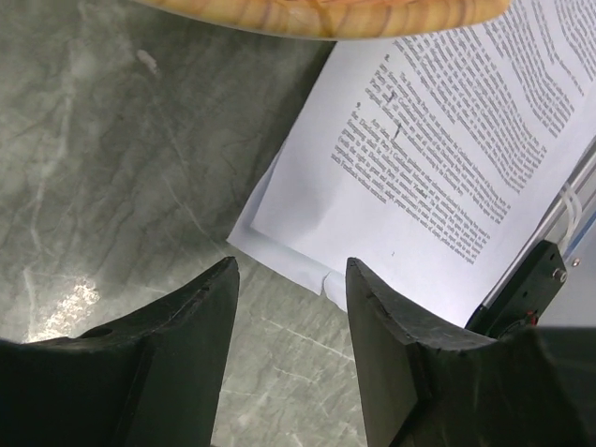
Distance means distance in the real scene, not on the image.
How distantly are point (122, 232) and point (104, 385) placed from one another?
0.10 metres

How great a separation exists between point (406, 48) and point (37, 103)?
15.3 cm

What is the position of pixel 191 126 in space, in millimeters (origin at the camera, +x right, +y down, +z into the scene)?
(-40, -37, 140)

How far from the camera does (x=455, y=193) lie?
0.23 metres

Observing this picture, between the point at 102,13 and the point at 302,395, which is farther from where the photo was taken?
the point at 302,395

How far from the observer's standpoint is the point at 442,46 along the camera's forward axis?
0.614 ft

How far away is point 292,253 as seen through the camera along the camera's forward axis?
18.3cm

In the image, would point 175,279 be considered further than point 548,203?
No

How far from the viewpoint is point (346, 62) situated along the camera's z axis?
16.2 cm

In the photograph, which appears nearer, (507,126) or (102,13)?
(102,13)

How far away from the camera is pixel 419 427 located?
2.50 inches

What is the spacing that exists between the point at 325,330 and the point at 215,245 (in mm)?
91

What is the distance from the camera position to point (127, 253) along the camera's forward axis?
144 millimetres

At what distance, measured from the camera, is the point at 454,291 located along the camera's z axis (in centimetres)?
26.8

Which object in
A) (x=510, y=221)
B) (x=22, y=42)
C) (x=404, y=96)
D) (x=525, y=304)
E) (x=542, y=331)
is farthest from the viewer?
(x=525, y=304)

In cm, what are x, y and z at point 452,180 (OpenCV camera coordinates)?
(9.5, -2.7, 22.6)

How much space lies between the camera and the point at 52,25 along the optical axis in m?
0.11

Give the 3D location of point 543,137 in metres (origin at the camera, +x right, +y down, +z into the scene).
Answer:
(0.178, -0.062, 0.261)

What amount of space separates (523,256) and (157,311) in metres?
0.31

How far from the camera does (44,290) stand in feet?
0.44

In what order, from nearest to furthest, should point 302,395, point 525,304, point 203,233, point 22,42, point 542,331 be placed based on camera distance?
point 542,331 < point 22,42 < point 203,233 < point 302,395 < point 525,304
